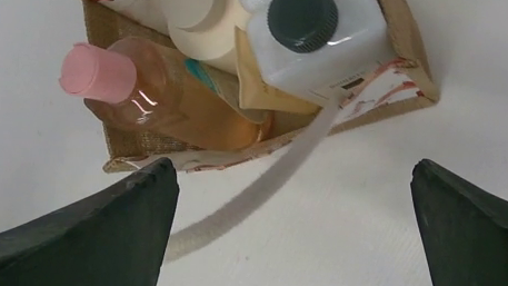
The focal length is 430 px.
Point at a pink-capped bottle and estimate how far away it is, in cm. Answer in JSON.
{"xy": [137, 87], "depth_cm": 26.0}
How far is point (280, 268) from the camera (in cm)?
39.2
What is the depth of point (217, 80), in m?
0.32
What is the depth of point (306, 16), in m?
0.21
